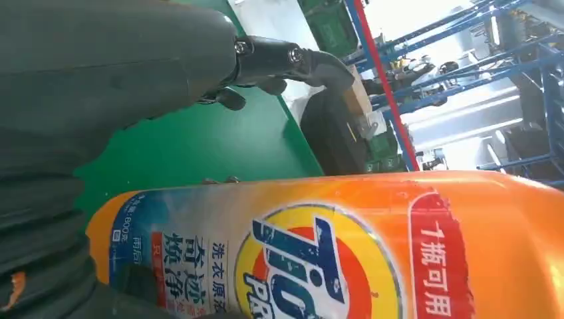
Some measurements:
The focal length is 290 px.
Operator: How far away from the viewer does point x=220, y=111 sit? (Unit: mm) A rough figure will do.
Robot: 505 mm from the camera.
Operator: closest to cam between point x=114, y=152 and point x=200, y=110?
Robot: Point x=114, y=152 is in front.
Operator: distance point x=200, y=110 and point x=220, y=111
(Unit: mm) A rough figure will do.
Robot: About 47 mm, straight-line.
